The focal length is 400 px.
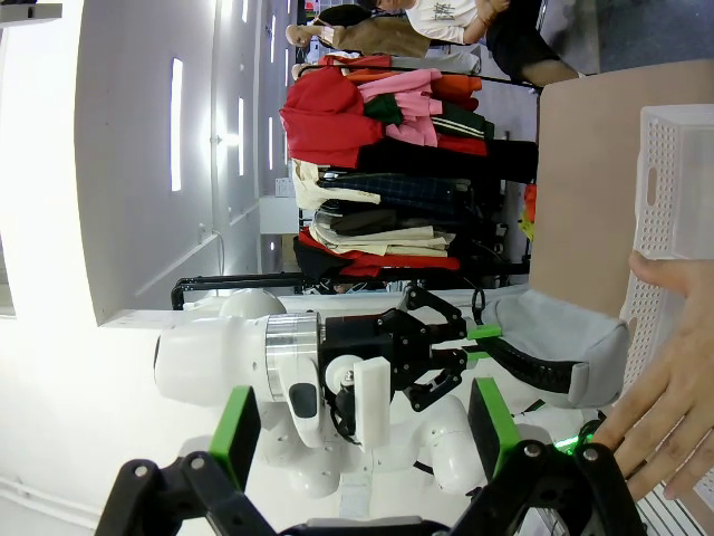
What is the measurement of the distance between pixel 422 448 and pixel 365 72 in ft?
5.185

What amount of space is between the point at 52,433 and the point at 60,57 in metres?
2.260

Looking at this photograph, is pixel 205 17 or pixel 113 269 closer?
pixel 113 269

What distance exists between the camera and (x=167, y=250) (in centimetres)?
277.6

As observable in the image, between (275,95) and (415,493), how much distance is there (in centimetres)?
570.0

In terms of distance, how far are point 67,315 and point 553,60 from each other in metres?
2.730

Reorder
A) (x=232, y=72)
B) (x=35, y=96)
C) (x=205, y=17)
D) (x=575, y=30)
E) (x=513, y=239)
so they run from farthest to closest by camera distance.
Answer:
(x=232, y=72) → (x=205, y=17) → (x=513, y=239) → (x=575, y=30) → (x=35, y=96)

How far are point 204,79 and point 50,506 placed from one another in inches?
154.21

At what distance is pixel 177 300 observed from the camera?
211.9 centimetres

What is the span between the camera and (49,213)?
1618 mm

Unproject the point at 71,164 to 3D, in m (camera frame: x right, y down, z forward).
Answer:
(-1.395, -0.535, 1.573)

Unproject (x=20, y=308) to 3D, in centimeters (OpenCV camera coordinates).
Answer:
(-193.4, 19.4, 173.2)

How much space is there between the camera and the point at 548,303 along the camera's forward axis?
401 mm

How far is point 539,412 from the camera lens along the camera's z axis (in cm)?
88.6

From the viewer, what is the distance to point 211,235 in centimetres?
378.2

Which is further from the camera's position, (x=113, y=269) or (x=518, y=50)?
(x=113, y=269)

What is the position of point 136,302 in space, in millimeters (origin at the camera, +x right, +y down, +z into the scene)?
(-1389, 170, 2277)

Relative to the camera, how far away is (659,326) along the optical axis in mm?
483

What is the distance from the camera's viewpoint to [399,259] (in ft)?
6.581

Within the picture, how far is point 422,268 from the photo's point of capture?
7.135ft

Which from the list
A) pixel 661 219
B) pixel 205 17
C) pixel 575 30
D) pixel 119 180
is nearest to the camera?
pixel 661 219

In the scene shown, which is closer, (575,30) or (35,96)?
(35,96)

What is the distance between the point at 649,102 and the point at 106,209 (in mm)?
2326
